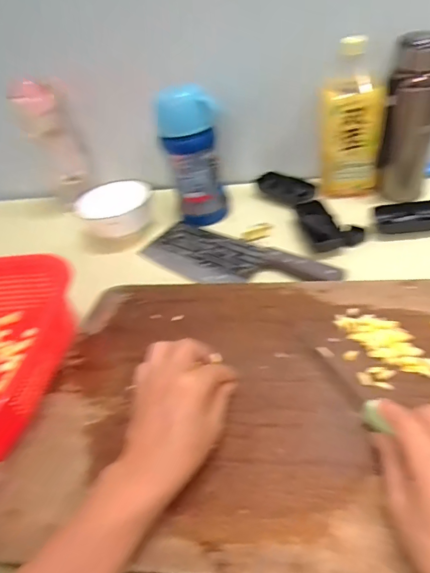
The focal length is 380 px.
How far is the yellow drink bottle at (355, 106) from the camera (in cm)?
57.5
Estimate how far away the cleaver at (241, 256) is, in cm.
52.0
